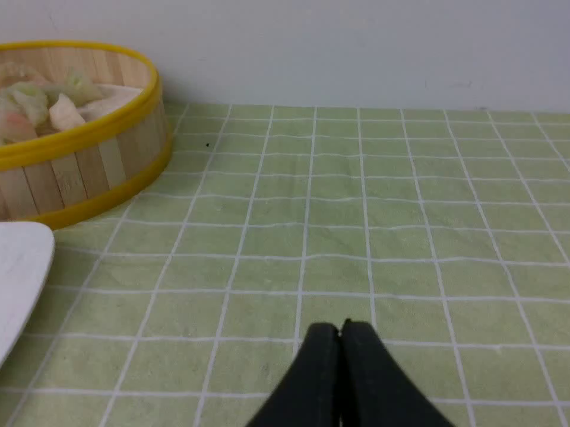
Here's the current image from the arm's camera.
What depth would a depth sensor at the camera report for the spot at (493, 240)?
approximately 40 cm
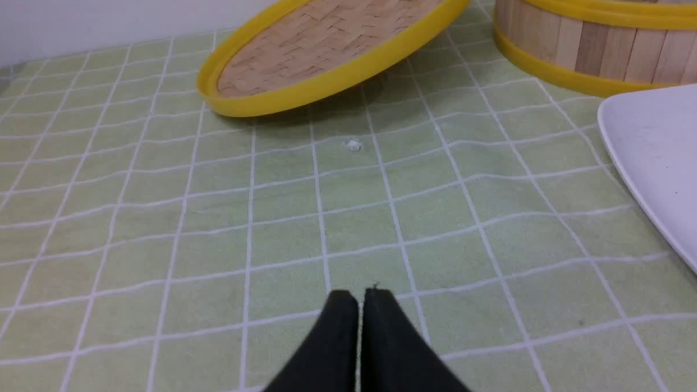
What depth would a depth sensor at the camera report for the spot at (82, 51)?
approximately 60 cm
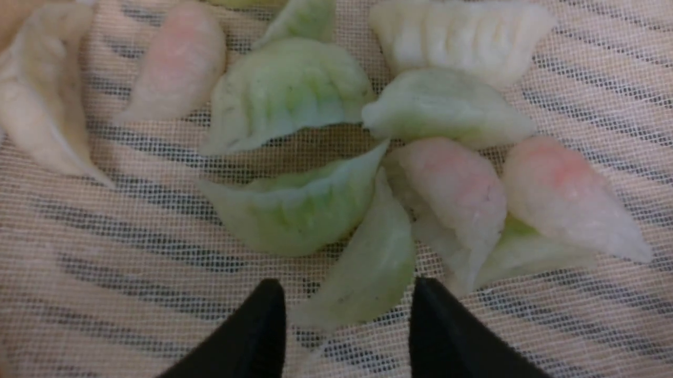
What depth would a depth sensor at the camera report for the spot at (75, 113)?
approximately 15 cm
